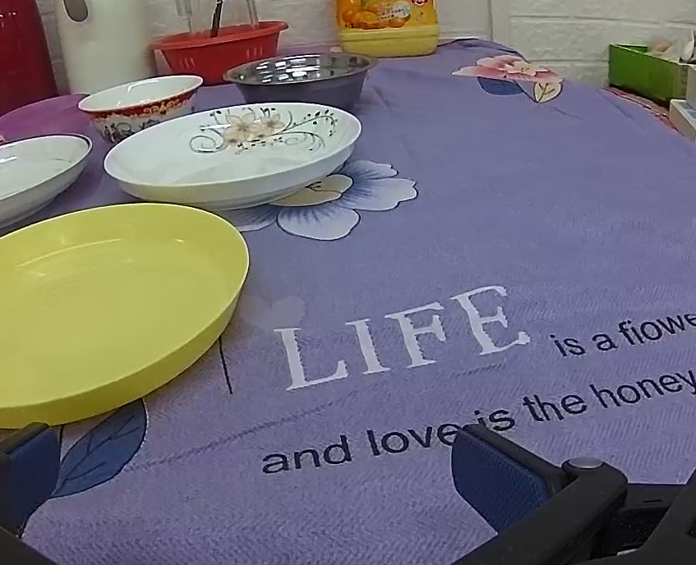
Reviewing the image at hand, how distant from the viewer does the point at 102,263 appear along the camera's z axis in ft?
1.05

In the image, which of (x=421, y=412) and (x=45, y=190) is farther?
(x=45, y=190)

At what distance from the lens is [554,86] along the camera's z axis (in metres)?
0.56

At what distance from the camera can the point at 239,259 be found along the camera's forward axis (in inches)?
11.10

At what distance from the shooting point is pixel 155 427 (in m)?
0.21

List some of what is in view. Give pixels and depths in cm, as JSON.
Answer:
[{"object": "purple cloth", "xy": [547, 234], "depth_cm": 31.9}]

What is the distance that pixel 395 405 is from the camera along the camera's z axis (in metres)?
0.21

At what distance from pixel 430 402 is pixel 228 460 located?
0.07 m

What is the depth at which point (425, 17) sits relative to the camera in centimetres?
79.0

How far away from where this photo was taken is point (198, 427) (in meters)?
0.21

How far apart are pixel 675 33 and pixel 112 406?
3.728 ft

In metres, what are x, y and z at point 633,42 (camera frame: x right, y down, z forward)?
(0.525, -0.421, 0.954)

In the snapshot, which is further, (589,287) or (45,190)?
(45,190)

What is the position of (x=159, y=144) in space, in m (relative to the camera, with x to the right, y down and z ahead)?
(-0.144, -0.107, 0.447)

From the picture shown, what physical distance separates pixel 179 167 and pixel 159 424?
0.893 ft

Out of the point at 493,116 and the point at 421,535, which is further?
the point at 493,116

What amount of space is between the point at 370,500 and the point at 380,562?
0.076ft

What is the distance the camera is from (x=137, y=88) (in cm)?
54.0
